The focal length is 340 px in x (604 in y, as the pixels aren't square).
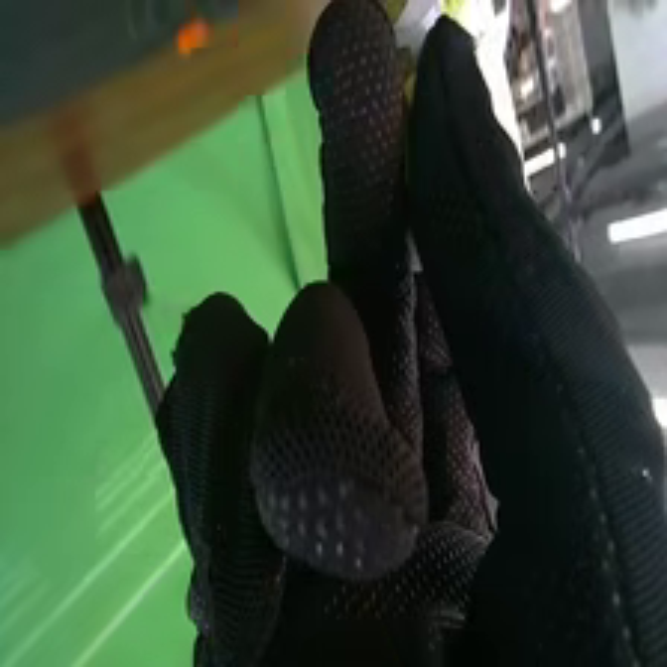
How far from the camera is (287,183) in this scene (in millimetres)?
1299

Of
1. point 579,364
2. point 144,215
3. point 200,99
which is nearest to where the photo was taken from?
point 579,364

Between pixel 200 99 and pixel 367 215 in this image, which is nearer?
pixel 367 215

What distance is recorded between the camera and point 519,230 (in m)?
0.062

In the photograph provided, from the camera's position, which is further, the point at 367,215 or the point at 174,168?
the point at 174,168

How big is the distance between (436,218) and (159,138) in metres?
0.334

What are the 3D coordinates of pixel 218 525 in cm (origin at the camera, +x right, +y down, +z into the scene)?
(-2.5, 2.3, 7.1)

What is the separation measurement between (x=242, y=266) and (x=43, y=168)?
3.128 feet

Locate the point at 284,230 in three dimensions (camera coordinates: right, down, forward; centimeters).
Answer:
(-20.0, -21.6, 128.6)

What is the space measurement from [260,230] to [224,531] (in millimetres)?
1212

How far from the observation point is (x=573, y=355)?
0.057 metres

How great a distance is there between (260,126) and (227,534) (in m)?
1.296

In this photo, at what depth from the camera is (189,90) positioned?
29.8 cm

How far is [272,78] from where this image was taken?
394 mm

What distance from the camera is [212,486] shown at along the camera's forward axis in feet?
0.233

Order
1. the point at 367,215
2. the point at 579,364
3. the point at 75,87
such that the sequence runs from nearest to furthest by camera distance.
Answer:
the point at 579,364 < the point at 367,215 < the point at 75,87

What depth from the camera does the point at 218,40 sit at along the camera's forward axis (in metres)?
0.271

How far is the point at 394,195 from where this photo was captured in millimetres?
79

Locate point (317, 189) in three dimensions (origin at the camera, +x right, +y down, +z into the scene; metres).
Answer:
(-0.080, -0.325, 1.370)

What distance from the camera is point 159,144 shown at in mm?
335

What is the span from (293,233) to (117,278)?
981 millimetres

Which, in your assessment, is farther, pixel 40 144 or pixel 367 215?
pixel 40 144

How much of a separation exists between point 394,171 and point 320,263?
128.7 cm
